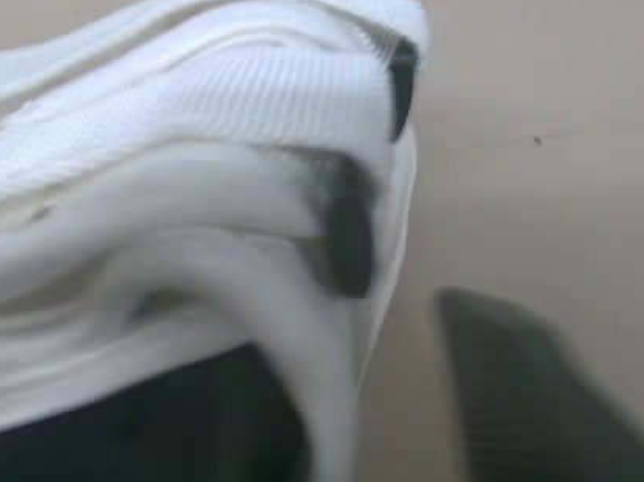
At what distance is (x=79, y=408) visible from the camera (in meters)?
0.067

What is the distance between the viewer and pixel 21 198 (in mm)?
72

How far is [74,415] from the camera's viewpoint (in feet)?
0.223

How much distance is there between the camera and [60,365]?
0.072m

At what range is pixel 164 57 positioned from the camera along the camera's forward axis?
0.085m

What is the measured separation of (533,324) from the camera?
8.0cm

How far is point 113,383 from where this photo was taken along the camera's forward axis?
6.8cm

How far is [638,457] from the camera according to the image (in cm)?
6.6
